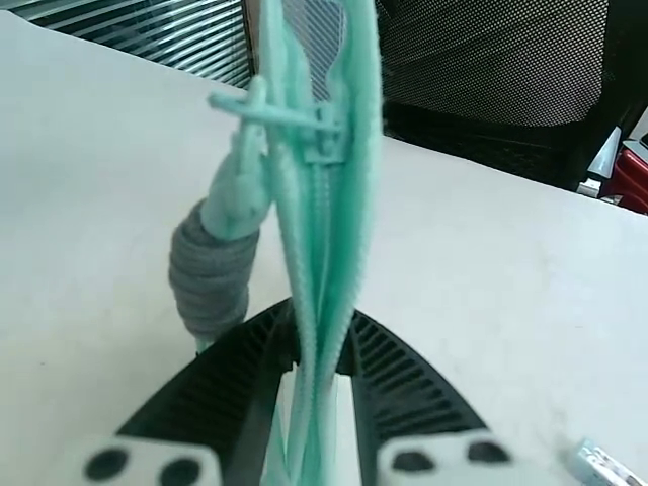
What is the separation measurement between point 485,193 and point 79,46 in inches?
18.84

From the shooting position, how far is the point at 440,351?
298mm

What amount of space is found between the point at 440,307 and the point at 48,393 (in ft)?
0.804

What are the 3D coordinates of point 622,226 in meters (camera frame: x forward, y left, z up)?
(0.416, -0.261, 0.016)

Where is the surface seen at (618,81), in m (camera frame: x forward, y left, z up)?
(0.507, -0.314, 0.180)

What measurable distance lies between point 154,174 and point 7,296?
0.470 feet

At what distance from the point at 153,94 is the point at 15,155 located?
0.474 ft

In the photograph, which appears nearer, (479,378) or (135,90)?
(479,378)

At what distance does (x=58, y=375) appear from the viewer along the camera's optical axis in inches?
10.04

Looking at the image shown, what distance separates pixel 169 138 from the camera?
0.419 meters

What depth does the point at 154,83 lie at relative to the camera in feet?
1.591

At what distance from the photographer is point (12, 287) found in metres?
0.290

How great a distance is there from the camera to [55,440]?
231mm

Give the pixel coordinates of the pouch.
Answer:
(329, 151)

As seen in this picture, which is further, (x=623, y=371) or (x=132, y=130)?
(x=132, y=130)

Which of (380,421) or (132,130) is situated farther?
(132,130)

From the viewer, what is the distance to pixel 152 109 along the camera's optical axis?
0.449 meters

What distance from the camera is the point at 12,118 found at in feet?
1.351
